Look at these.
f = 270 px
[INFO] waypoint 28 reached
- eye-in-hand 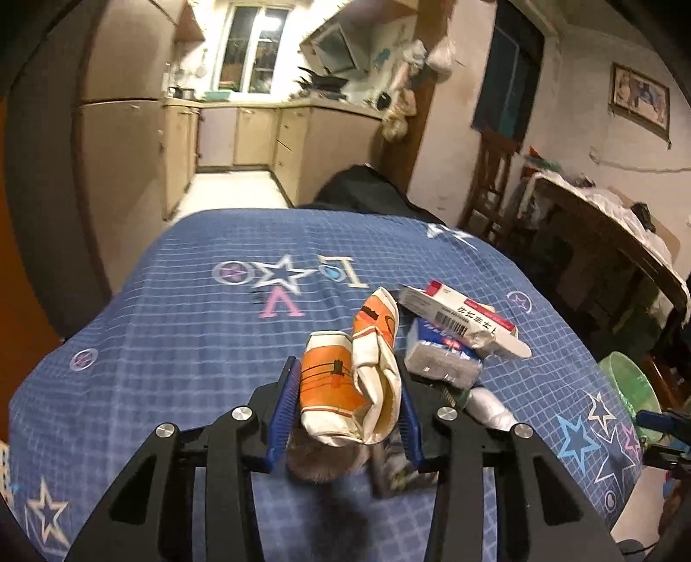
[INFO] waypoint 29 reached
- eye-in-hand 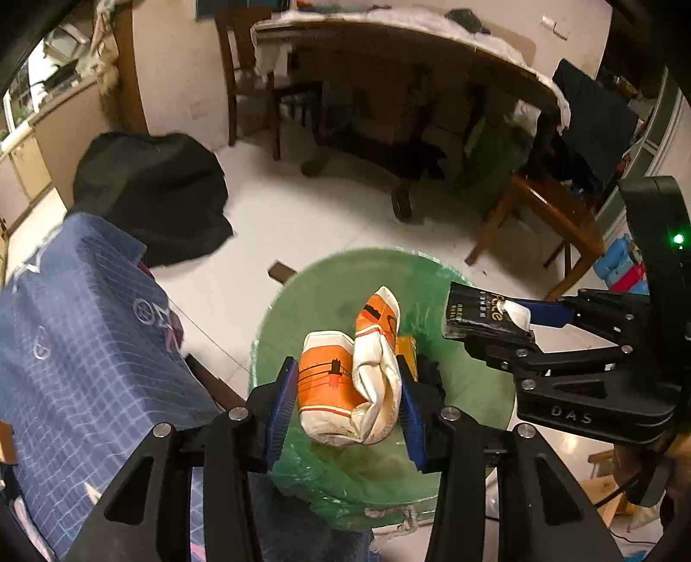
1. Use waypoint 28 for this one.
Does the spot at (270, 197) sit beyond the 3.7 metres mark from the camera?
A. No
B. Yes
A.
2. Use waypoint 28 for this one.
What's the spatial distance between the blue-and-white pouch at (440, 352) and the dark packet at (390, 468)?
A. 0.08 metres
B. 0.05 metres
A.
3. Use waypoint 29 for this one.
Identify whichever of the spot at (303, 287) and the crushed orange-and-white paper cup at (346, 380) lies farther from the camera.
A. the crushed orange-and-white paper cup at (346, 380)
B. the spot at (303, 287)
B.
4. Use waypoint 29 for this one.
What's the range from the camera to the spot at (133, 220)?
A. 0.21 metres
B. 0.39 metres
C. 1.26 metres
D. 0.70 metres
D.
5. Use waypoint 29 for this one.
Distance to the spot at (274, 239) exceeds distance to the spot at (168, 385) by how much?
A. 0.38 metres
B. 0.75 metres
B.
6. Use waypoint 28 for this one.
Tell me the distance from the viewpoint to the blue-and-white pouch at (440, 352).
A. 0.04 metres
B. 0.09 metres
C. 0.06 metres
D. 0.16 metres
D.
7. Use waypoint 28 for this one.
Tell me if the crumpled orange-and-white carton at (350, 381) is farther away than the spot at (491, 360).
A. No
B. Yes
A.
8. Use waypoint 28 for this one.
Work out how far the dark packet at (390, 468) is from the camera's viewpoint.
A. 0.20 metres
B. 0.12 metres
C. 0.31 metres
B.
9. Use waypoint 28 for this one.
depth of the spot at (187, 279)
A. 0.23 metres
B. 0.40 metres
A.
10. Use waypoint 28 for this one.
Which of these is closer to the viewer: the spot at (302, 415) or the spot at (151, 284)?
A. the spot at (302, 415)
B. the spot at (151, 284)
A.
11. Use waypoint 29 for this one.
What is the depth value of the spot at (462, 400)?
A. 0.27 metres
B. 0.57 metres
A.
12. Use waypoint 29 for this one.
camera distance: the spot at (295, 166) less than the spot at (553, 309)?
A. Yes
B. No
B.
